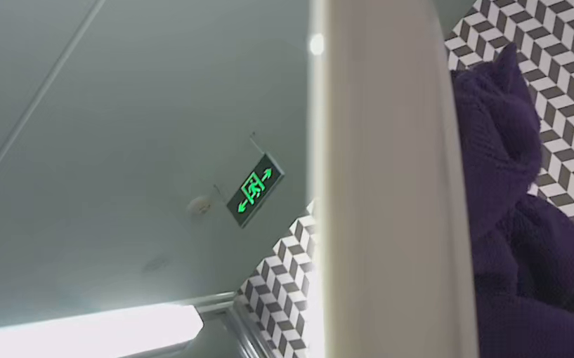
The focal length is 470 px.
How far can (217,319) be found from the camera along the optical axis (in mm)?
951

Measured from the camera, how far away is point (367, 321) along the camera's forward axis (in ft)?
0.19

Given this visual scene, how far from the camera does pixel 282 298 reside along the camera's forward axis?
2.889ft

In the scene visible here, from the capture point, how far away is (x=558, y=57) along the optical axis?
0.61 meters

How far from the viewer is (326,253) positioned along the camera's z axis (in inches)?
2.23

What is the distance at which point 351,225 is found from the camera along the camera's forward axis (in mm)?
57

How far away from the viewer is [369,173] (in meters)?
0.06
